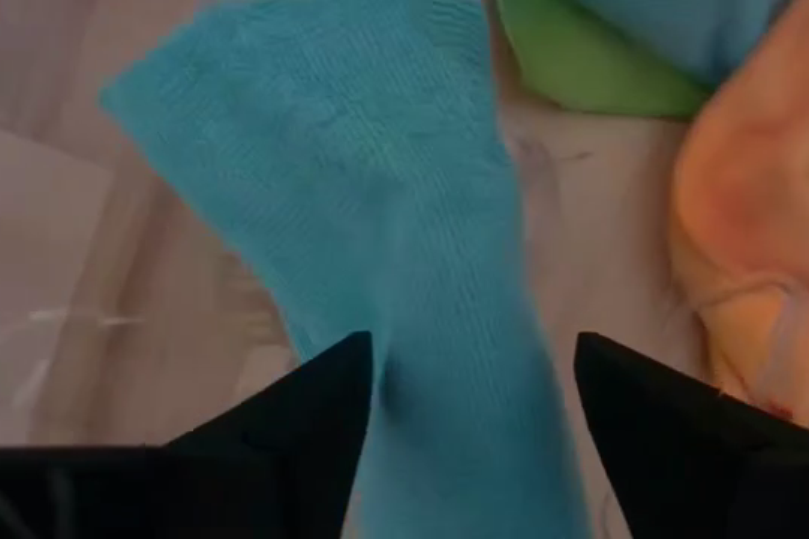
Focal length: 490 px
> Can you confirm the blue cloth at pixel x=307, y=110 lies to the right of the end effector?
no
> Given the gripper's current pointing direction, how far ahead of the fingertips is the blue cloth at pixel x=307, y=110, in centimetres?
I'd say 2.6 cm.
